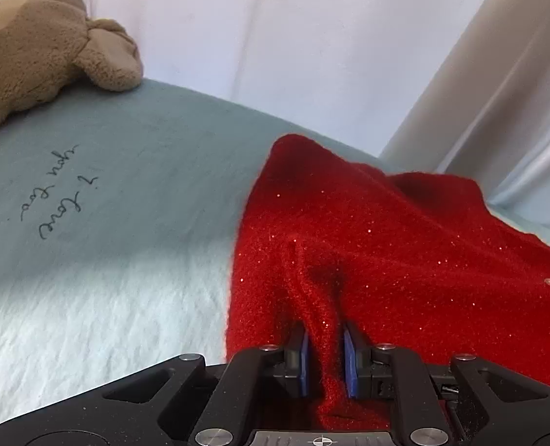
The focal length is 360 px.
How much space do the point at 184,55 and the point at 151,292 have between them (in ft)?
0.892

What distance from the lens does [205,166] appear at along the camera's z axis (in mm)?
255

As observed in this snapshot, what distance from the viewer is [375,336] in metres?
0.149

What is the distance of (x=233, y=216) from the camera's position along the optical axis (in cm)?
22.7

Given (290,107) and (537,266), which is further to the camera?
(290,107)

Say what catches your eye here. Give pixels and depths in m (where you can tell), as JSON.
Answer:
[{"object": "sparkly red knit garment", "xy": [418, 254], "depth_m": 0.194}, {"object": "tan plush toy", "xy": [13, 49]}, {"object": "pale teal bed sheet", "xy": [125, 195], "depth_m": 0.219}]

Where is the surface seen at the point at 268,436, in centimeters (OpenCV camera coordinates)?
(-0.2, 4.0, 6.0)

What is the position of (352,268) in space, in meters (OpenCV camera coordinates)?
(0.035, 0.021, 0.164)

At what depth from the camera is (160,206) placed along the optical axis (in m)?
0.219

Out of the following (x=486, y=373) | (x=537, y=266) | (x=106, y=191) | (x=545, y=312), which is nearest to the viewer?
(x=486, y=373)

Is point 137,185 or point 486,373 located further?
point 137,185

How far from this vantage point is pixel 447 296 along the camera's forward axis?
0.164m

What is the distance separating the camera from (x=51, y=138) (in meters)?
0.242

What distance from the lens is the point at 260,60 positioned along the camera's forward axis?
32.8 cm

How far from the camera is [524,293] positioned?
0.567 feet

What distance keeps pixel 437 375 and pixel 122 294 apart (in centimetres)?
15.0

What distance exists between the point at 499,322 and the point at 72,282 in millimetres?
229

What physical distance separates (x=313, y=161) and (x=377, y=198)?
0.045 m
